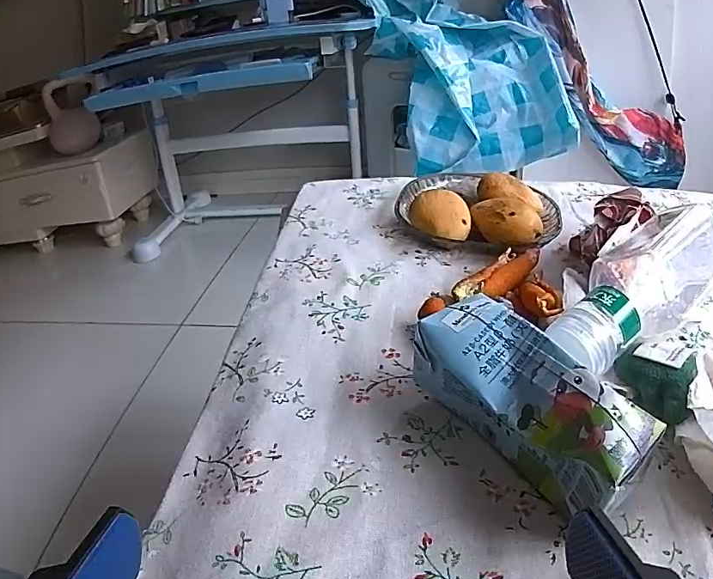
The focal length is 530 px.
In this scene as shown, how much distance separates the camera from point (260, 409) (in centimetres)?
28.1

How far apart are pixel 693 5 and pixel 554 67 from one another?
1.617ft

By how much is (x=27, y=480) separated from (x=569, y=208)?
3.197ft

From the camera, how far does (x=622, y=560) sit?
77mm

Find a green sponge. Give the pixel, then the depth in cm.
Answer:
(663, 377), 25.8 cm

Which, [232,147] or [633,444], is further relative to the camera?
[232,147]

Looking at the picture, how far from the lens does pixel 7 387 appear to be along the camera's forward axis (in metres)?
1.02

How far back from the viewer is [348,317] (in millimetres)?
357

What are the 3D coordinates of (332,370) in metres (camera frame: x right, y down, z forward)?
(-0.014, 0.047, 0.309)

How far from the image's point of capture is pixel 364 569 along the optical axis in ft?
0.64

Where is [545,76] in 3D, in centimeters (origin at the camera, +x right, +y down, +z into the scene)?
(44.7, -52.6, 114.8)

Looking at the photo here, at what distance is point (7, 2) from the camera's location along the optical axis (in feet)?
4.90

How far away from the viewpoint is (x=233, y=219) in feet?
5.46

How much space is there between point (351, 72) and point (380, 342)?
1.16 m

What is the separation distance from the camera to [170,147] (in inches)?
61.40

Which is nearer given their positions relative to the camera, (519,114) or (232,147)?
(519,114)

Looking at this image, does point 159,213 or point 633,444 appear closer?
point 633,444

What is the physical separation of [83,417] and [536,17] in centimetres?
136.8
